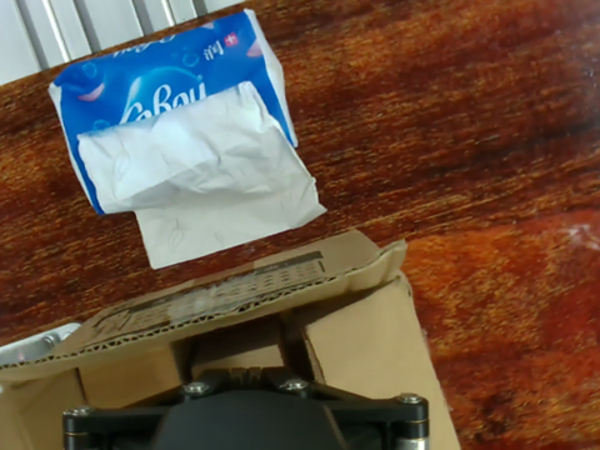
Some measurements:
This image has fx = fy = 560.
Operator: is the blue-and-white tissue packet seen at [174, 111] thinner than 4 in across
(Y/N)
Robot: N.
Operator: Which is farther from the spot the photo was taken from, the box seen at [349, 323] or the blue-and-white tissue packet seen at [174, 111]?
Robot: The blue-and-white tissue packet.
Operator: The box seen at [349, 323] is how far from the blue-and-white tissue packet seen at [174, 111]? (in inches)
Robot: About 7 in.
